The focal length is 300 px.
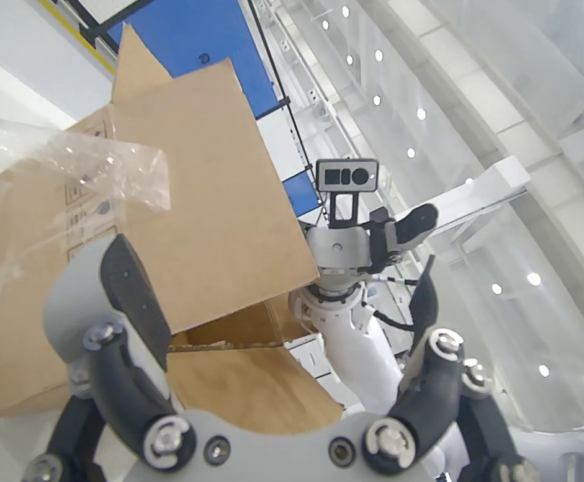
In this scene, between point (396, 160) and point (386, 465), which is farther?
point (396, 160)

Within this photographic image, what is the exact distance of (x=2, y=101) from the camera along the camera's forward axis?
1.072 feet

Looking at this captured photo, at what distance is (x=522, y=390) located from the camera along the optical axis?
6.63 metres

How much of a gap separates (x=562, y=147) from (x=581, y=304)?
10.581 ft

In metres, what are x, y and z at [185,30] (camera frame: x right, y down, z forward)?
(-0.813, -1.615, 2.184)

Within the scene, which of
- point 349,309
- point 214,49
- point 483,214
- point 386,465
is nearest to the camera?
point 386,465

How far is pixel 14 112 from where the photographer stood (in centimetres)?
33.9

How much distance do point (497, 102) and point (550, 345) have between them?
546.5cm

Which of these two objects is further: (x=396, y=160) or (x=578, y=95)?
(x=396, y=160)

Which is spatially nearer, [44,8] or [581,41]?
[44,8]

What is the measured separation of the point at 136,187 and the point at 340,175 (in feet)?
0.65

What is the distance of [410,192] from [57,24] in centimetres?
761.2

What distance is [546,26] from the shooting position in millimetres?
5257

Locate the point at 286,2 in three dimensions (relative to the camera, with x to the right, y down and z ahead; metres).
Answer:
(-0.168, -6.965, 8.432)

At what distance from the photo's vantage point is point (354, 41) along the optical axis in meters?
7.95

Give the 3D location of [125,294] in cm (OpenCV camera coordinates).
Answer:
(-5.0, 1.6, 8.6)

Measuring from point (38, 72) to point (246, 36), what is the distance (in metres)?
1.62

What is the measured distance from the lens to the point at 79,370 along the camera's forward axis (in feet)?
0.24

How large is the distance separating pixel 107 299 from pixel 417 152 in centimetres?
886.9

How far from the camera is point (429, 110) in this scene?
7183mm

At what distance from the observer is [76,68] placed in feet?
5.37

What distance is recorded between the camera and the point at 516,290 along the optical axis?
22.356ft

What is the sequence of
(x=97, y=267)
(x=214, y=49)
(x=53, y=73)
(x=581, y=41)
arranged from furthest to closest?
(x=581, y=41) → (x=214, y=49) → (x=53, y=73) → (x=97, y=267)
